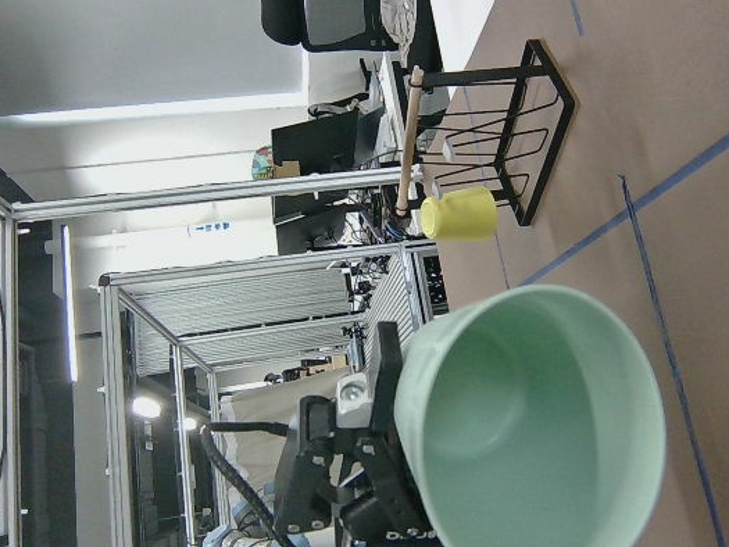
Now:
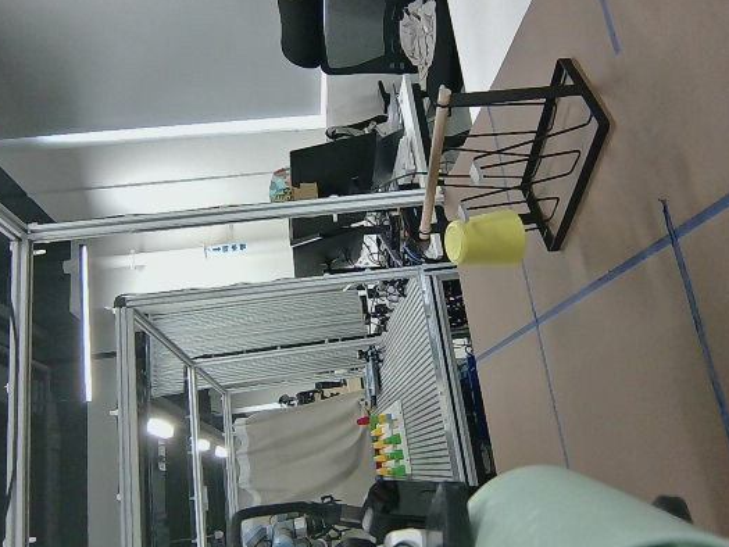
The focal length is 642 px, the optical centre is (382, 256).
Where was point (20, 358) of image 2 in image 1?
[7, 336]
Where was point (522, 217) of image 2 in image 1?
[495, 193]
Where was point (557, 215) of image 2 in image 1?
[527, 191]
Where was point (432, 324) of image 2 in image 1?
[413, 300]
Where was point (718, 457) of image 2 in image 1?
[670, 415]
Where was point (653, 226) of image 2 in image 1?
[614, 201]
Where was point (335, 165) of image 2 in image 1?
[317, 143]
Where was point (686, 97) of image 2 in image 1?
[642, 78]
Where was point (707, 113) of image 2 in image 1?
[661, 93]
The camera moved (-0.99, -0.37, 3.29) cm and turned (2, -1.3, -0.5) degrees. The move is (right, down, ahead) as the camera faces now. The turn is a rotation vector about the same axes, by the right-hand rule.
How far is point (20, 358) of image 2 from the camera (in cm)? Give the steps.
Same point in image 1: (7, 336)
Lens distortion: small
Corrected for the turn = (7, 336) rotated by (-2, 1.3, 0.5) degrees = (24, 354)
Shift in x = 24 − 20 = 4 px, too small to triangulate
Estimated depth ≈ 124.6 cm
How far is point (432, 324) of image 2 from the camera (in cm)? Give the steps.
Same point in image 1: (413, 300)
Lens distortion: small
Corrected for the turn = (413, 300) rotated by (-2, 1.3, 0.5) degrees = (427, 323)
Shift in x = 427 − 432 = -5 px, too small to triangulate
Estimated depth ≈ 204.6 cm
